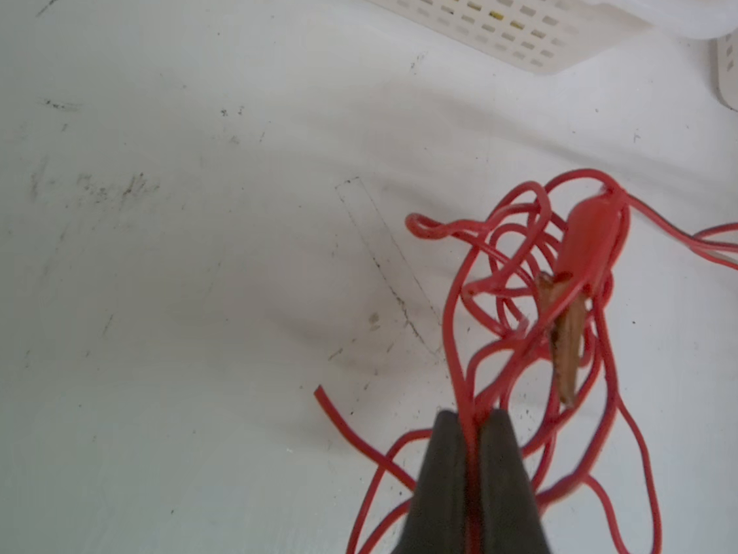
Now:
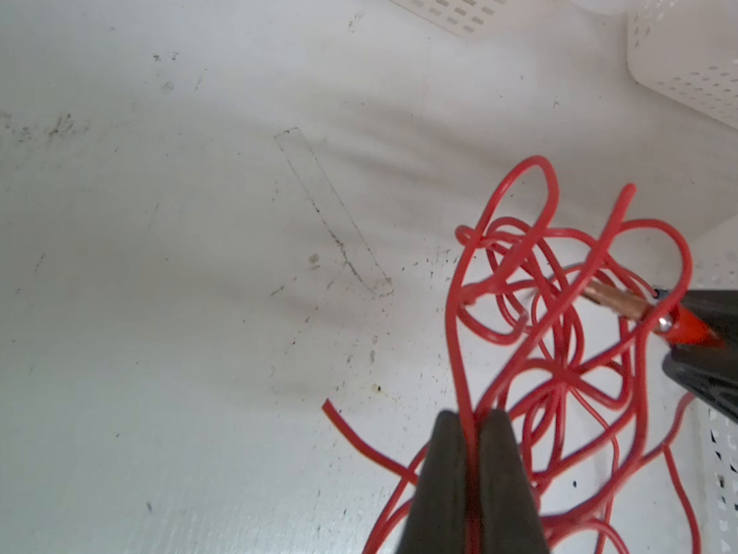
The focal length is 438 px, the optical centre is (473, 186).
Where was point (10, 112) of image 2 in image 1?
[90, 173]
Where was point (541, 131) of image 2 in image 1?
[620, 169]
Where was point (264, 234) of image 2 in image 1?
[323, 292]
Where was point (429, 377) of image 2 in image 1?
hidden
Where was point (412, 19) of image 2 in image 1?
[476, 56]
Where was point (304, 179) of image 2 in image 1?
[364, 231]
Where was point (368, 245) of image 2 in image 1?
[430, 302]
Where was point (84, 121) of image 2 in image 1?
[155, 179]
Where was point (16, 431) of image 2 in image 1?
[78, 501]
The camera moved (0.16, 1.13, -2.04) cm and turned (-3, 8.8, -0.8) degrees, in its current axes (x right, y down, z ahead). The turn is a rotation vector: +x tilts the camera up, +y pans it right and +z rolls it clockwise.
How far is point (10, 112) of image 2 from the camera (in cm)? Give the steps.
Same point in image 1: (90, 173)
Lens distortion: small
Without the rotation = (90, 173) rotated by (3, -8.8, 0.8) degrees = (-50, 139)
Shift in x = -50 - 10 = -60 px
Pixels from centre = -50 - 473 = -523 px
Depth = (focal length * move right - pixels from centre * move ahead) / shift = (438 * 0.16 - (-523) * (-2.04)) / (-60) = (70.08 - 1066.92) / (-60) = -996.84 / (-60) = 16.6 cm
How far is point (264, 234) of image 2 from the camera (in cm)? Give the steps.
Same point in image 1: (323, 292)
Lens distortion: small, but non-square pixels can throw off triangulation
Depth by eye: about 19.7 cm
